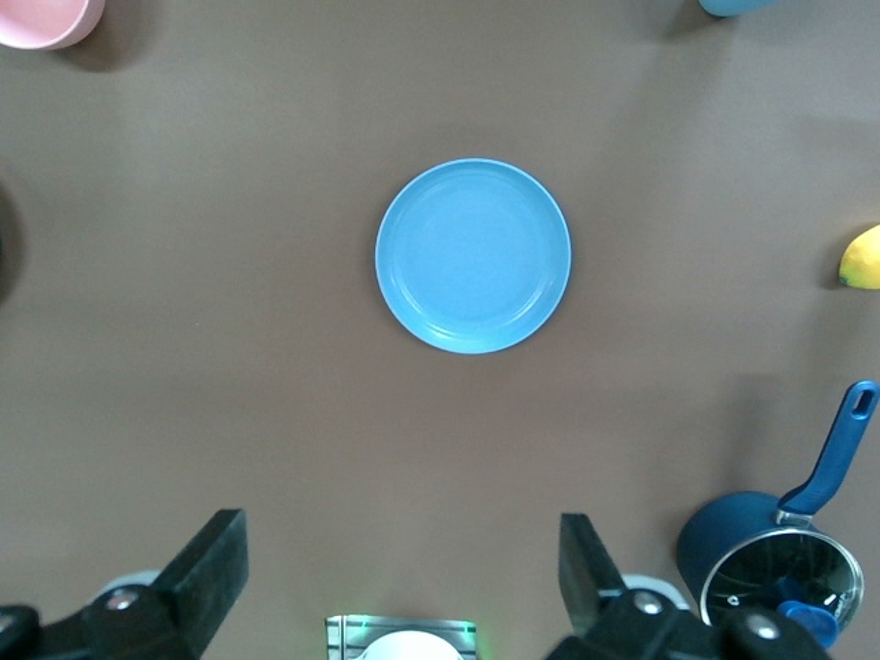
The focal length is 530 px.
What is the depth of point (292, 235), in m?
0.56
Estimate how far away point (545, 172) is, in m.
0.54
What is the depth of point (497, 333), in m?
0.57
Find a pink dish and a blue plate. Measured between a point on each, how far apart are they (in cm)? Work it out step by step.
Pink dish: at (32, 24), depth ≈ 49.8 cm
Blue plate: at (472, 244), depth ≈ 55.4 cm
Difference in the image plane ≈ 46.1 cm
Depth difference = 55.4 - 49.8 = 5.6 cm
Distance = sqrt(difference in the image plane^2 + depth difference^2) = sqrt(46.1^2 + 5.6^2) = 46.4 cm
